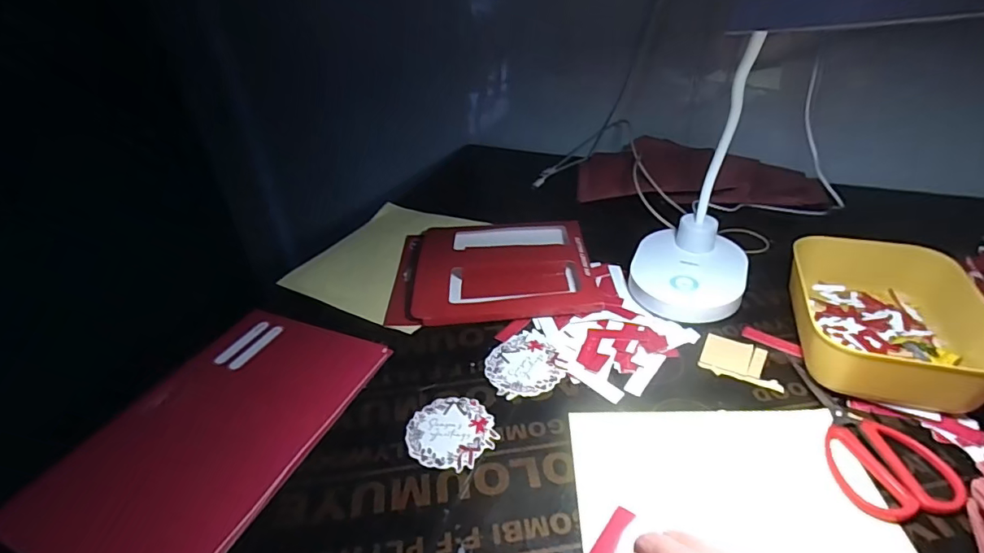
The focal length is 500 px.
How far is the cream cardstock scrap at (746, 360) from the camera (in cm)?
47.2
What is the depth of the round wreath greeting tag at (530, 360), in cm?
48.6
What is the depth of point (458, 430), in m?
0.426
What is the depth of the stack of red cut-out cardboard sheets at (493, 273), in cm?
62.0
